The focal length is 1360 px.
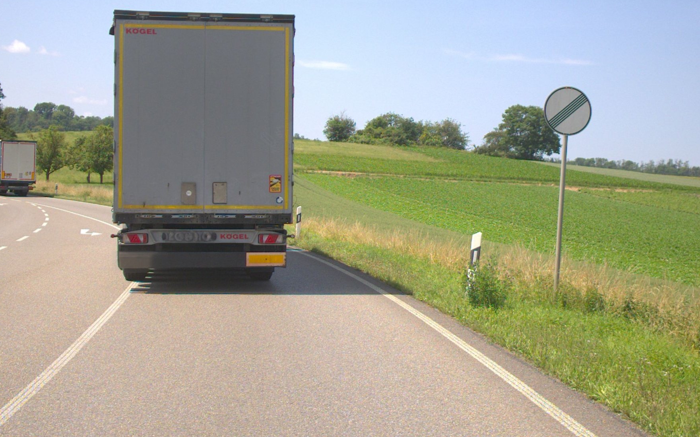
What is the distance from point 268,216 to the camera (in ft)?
62.0

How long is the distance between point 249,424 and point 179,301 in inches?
366

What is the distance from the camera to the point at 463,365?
1196 centimetres

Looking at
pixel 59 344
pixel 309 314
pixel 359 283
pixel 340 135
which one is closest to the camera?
pixel 59 344

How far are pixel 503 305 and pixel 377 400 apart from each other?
600 centimetres

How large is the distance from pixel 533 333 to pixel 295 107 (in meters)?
5.93

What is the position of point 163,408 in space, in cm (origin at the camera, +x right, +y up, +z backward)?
(-128, -130, -939)

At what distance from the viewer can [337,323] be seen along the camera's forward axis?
15482 mm

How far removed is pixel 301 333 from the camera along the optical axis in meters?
14.4

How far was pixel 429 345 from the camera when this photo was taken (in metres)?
13.4

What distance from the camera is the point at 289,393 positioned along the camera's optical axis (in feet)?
33.7

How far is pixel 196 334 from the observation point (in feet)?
46.7

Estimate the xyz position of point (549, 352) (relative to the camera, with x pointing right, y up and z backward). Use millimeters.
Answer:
(1776, -1192, -12180)

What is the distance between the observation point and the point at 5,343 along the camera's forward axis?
1314cm

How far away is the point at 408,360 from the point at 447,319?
154 inches

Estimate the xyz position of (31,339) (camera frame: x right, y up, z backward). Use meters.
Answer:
(-3.14, -1.19, -13.40)

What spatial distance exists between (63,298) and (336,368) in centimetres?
768

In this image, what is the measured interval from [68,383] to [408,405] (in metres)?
2.71

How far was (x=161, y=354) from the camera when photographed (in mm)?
12440

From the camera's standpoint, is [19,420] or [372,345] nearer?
[19,420]

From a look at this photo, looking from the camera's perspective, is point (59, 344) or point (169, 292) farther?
point (169, 292)

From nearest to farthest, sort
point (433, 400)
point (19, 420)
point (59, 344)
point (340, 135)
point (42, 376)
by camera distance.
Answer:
point (19, 420)
point (433, 400)
point (42, 376)
point (59, 344)
point (340, 135)

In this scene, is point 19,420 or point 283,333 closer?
point 19,420
